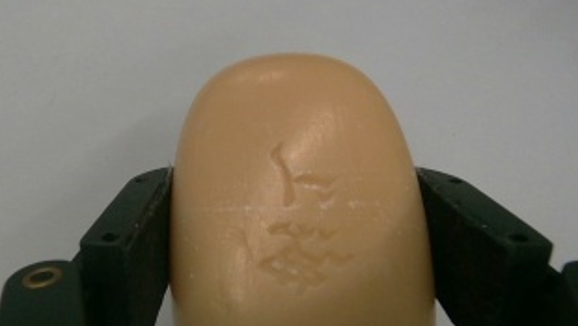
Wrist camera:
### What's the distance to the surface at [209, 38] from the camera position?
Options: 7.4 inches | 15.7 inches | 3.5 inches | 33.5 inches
7.4 inches

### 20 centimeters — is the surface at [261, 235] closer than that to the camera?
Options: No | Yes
Yes

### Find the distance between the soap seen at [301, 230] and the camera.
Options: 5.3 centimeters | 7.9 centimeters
7.9 centimeters

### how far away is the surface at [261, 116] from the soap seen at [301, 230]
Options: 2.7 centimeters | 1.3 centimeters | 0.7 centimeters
2.7 centimeters

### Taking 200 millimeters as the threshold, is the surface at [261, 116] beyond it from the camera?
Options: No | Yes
No

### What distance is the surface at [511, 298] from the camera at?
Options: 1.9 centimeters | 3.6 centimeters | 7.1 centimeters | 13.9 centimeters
7.1 centimeters

